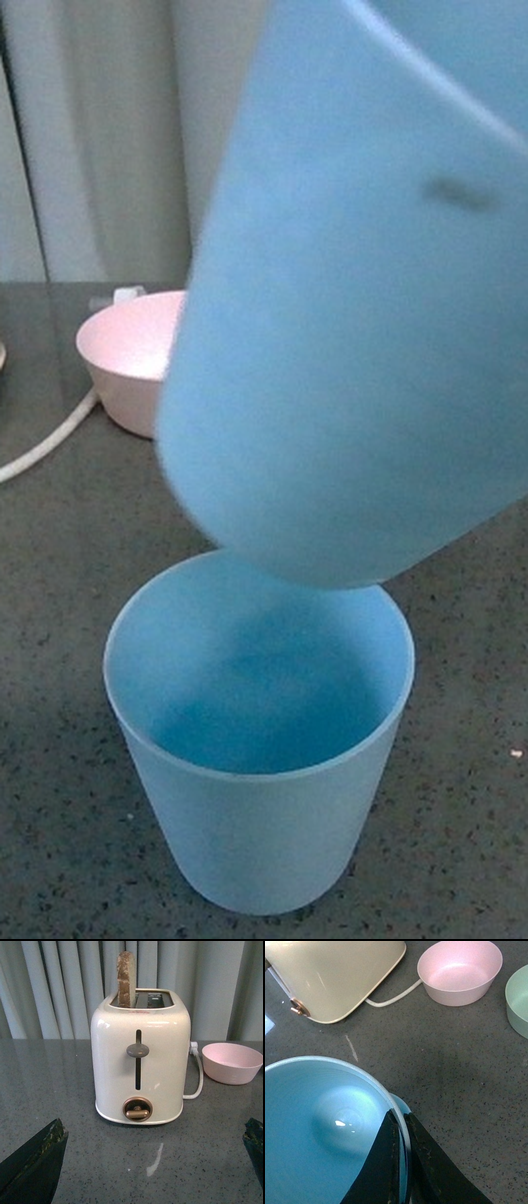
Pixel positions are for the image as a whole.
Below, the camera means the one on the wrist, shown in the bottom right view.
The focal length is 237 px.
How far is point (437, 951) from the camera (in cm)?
37.2
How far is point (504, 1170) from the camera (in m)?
0.24
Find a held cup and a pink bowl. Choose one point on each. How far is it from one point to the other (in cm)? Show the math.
Held cup: pixel (295, 1139), depth: about 14.3 cm
Pink bowl: pixel (460, 969), depth: about 38.0 cm
Difference across the image: about 27.5 cm
Depth difference = 38.0 - 14.3 = 23.7 cm
Straight-line distance = sqrt(difference across the image^2 + depth difference^2) = sqrt(27.5^2 + 23.7^2) = 36.3 cm
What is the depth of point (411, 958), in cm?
42.8
